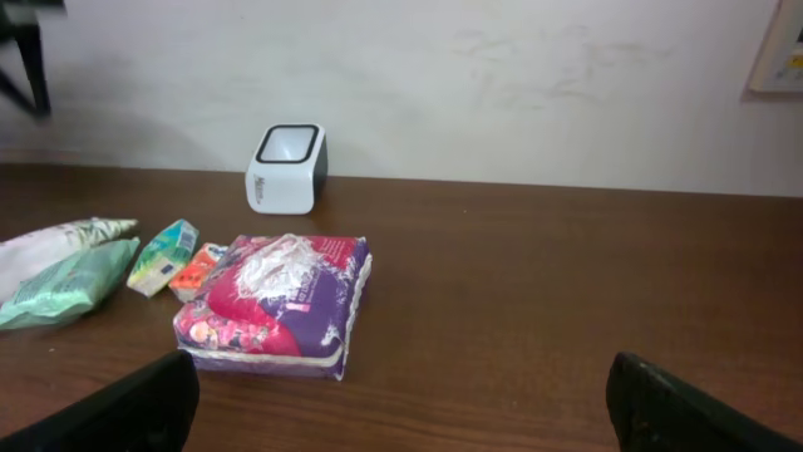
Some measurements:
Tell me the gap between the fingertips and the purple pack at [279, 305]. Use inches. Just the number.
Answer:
8.3
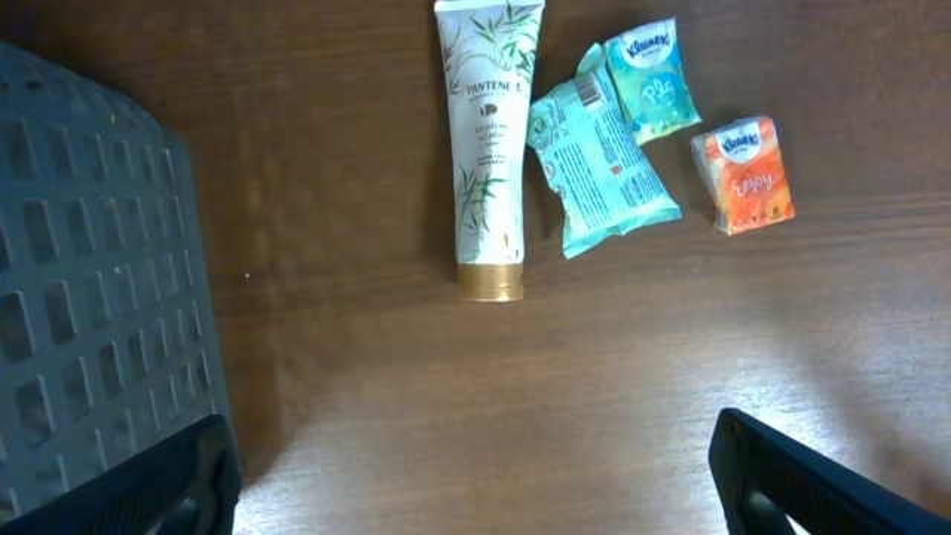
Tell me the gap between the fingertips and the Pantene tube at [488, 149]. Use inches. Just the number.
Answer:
9.9
